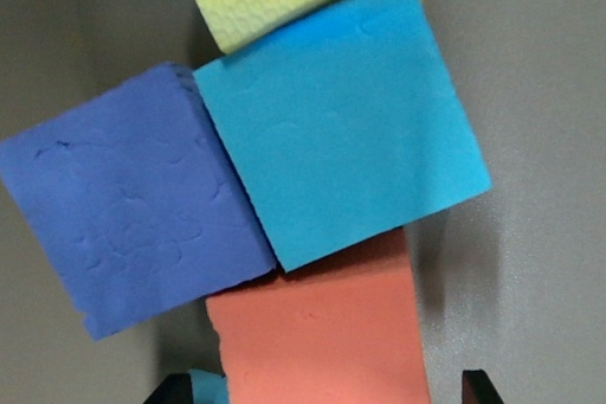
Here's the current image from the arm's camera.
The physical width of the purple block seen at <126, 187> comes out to 2.3 inches.
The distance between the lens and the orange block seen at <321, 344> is 5.0 inches.
